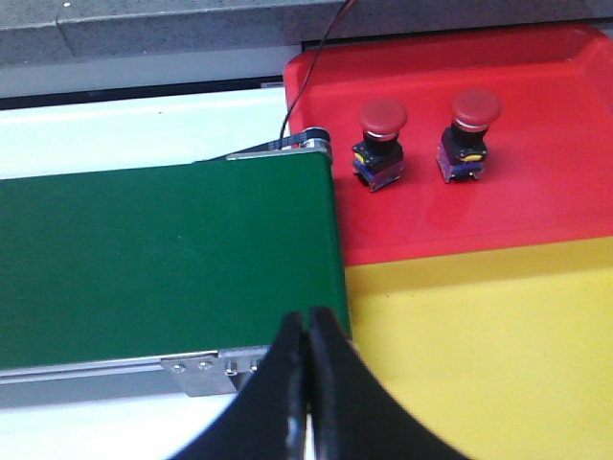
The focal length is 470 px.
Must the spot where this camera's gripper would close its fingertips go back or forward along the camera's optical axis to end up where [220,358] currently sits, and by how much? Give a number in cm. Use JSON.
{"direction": "forward", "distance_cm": 15.2}

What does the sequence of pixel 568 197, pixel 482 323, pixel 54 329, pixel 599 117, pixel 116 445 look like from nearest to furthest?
pixel 54 329
pixel 116 445
pixel 482 323
pixel 568 197
pixel 599 117

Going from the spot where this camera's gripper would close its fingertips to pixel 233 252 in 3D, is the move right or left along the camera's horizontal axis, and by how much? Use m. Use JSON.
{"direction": "left", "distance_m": 0.049}

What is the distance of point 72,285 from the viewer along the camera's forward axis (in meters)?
0.299

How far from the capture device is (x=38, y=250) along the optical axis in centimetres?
31.5

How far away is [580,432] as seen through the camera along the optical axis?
294mm

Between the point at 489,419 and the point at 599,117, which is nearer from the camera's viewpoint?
the point at 489,419

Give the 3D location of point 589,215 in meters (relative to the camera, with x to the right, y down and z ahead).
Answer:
(0.231, -0.003, 0.385)

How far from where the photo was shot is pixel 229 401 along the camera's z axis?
12.67 inches

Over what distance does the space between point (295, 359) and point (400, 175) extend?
349mm

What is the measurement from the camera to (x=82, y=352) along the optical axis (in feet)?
0.897

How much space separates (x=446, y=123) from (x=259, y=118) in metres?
0.185

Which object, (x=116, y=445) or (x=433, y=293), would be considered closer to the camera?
(x=116, y=445)

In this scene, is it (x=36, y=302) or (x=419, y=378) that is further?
(x=419, y=378)

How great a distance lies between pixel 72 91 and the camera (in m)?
0.504

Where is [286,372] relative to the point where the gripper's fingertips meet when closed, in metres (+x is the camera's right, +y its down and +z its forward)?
(-0.006, -0.005, -0.033)

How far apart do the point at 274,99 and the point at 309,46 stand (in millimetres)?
63

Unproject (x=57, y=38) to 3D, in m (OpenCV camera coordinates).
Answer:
(-0.224, -0.164, 0.434)

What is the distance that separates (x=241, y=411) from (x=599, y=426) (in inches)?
12.27

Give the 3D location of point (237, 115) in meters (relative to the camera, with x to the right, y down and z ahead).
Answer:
(-0.068, -0.106, 0.483)

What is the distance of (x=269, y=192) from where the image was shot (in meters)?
0.334

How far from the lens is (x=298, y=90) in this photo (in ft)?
1.493

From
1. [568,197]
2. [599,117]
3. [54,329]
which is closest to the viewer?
[54,329]

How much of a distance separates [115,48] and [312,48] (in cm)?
18.9

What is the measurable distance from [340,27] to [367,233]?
0.658 feet

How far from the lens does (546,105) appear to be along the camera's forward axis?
464mm

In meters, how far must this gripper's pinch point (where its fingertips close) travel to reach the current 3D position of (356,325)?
0.234
